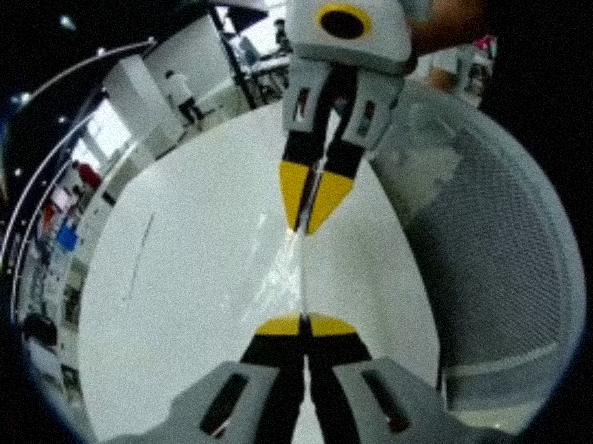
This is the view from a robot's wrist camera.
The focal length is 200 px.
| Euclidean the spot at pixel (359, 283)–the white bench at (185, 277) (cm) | 29.1 |
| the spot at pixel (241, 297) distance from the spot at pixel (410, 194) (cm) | 29.3 |
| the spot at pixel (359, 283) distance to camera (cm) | 22.2 |
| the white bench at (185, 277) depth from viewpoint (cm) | 30.0 |
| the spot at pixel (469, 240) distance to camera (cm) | 16.8 |
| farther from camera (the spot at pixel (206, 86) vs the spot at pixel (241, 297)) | spot at pixel (206, 86) |
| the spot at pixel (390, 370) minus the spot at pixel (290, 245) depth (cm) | -23.4 |
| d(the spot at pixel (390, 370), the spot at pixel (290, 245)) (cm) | 23.9 |
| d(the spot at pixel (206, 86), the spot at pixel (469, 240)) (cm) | 507.7 |
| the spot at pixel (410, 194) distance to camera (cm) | 26.8 |
